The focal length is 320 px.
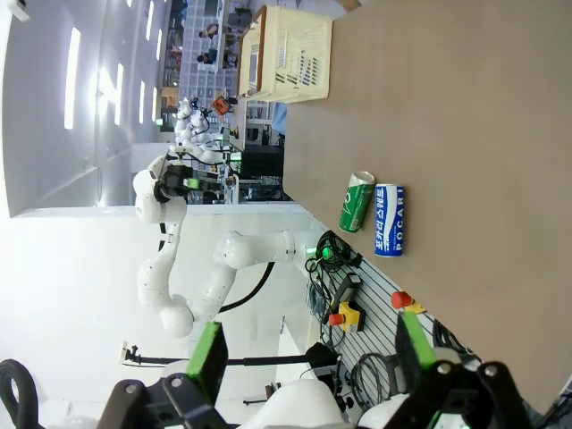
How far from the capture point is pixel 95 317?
1873 millimetres

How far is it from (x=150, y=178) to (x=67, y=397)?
92.85 inches

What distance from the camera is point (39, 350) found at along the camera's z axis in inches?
71.49

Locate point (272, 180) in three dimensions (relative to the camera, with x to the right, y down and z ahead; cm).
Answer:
(-15.9, -45.5, 349.6)

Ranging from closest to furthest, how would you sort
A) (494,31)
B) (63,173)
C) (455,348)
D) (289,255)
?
(494,31), (455,348), (289,255), (63,173)

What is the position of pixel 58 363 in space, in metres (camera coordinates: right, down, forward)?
(-1.757, 1.089, 1.878)

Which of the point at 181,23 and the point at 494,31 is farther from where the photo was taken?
the point at 181,23

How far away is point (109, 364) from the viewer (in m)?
1.97

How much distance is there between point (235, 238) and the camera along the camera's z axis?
106.6 cm

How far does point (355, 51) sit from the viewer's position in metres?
0.71

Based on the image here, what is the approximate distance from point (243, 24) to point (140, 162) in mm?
3207

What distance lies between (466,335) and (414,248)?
189 mm

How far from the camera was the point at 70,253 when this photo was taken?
69.03 inches

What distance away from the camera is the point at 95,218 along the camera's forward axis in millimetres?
1756

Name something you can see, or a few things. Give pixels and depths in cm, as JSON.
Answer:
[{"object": "green can", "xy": [357, 202], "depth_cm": 67.9}]

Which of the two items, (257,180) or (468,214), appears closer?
(468,214)

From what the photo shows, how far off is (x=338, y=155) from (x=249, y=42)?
568mm

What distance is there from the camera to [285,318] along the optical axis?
217.8 centimetres
